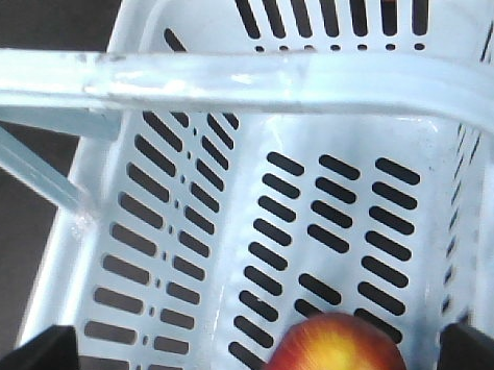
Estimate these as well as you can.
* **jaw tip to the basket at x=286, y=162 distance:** 274 millimetres
